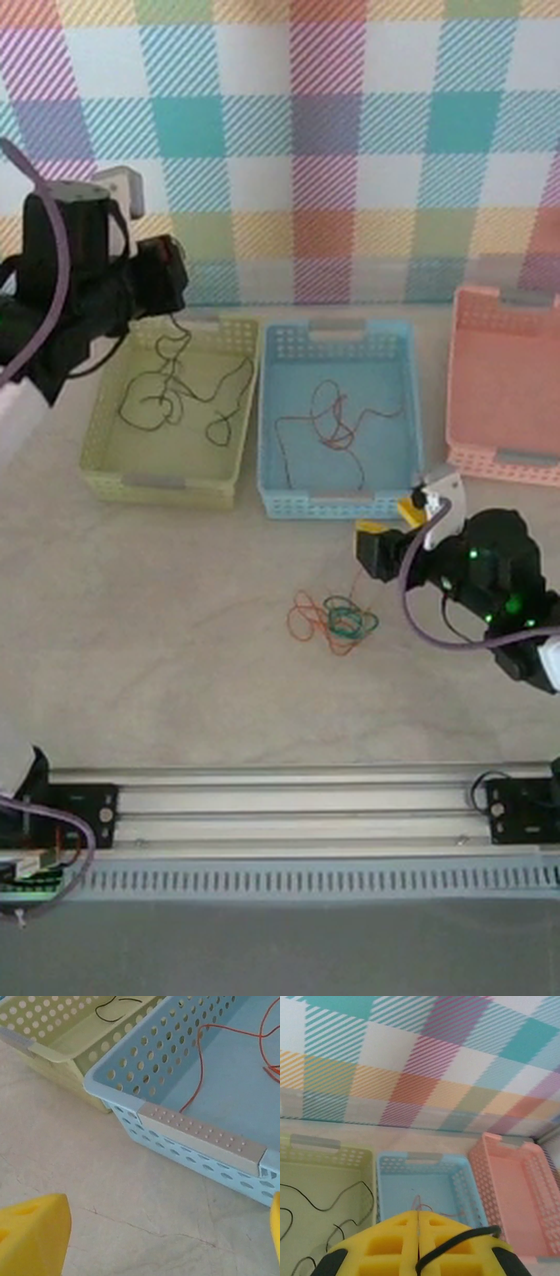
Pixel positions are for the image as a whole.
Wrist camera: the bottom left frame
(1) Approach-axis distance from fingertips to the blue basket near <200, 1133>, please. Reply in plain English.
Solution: Something like 7.2 cm.
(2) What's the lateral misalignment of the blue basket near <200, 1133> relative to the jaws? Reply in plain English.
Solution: About 1.7 cm to the right.
